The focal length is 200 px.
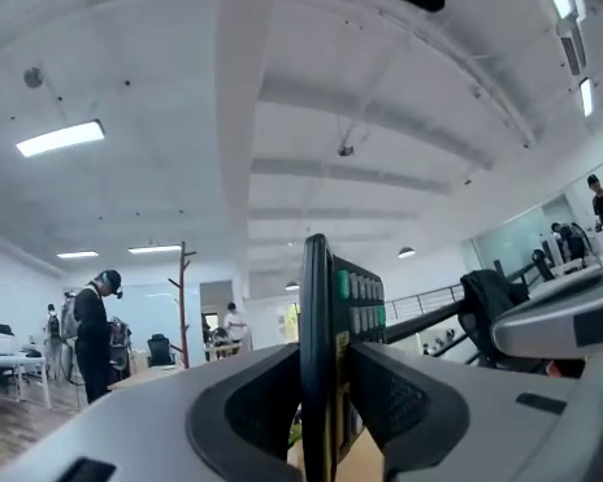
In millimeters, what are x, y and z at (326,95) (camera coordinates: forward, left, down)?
(2246, -292, -1919)

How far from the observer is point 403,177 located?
4224 mm

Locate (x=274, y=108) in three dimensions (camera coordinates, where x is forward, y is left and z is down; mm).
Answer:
(2426, 394, -1812)

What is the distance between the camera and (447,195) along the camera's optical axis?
5.126 metres

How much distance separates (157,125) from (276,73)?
1758 millimetres

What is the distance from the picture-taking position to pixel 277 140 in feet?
9.814

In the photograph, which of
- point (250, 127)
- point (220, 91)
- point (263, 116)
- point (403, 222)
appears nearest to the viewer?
point (220, 91)

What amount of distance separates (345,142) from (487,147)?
377.3 cm

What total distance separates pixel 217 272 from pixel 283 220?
234.1 cm

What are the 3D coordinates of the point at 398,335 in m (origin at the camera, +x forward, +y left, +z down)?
(0.792, -0.447, 0.446)

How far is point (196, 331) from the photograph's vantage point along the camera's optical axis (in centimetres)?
438.2

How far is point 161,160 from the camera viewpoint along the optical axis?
9.295ft

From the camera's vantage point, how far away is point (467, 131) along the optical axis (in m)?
2.716

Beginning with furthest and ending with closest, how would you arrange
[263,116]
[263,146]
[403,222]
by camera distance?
1. [403,222]
2. [263,146]
3. [263,116]

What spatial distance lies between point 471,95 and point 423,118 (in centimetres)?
87.4

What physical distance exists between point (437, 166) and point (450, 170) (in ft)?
1.906

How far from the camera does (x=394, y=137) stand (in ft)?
10.075

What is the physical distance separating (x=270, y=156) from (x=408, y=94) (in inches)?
93.49

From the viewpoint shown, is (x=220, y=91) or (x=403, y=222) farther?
(x=403, y=222)

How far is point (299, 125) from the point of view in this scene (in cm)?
275.3

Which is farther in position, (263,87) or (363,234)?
(363,234)

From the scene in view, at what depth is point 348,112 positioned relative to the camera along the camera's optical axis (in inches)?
94.89

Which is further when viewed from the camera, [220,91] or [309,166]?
[309,166]
